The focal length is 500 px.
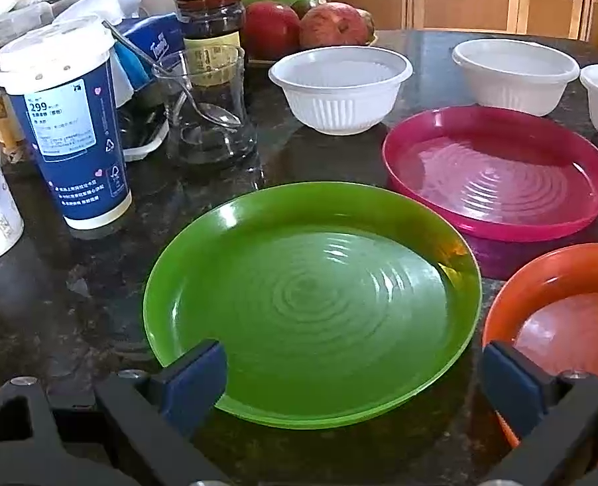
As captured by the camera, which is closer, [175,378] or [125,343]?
[175,378]

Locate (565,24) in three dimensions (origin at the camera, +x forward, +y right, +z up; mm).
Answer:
(2404, 1545, 1298)

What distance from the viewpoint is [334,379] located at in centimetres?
24.6

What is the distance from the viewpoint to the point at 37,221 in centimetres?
39.6

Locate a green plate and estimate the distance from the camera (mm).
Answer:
[313, 298], 294 mm

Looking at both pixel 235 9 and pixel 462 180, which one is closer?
pixel 462 180

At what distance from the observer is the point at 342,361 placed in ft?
0.839

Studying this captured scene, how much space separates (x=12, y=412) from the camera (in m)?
0.083

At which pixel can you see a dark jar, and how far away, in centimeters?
[211,20], 44.6 centimeters

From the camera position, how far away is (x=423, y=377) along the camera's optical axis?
237 mm

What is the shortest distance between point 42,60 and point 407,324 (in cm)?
28.5

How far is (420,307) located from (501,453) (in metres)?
0.100

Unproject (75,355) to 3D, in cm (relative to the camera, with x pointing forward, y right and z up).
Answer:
(27.6, -13.8, -6.8)

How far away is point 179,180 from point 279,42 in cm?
26.3

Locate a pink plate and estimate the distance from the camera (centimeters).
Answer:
(499,172), 38.3 centimeters

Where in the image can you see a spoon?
(214, 113)

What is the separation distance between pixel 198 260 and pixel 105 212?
0.366 ft

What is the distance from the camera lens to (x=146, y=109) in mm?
451

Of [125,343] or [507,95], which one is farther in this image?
[507,95]

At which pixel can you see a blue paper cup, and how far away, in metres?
[68,126], 0.315 metres

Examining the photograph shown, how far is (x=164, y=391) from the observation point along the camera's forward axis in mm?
105

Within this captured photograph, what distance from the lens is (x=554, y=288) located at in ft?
0.887
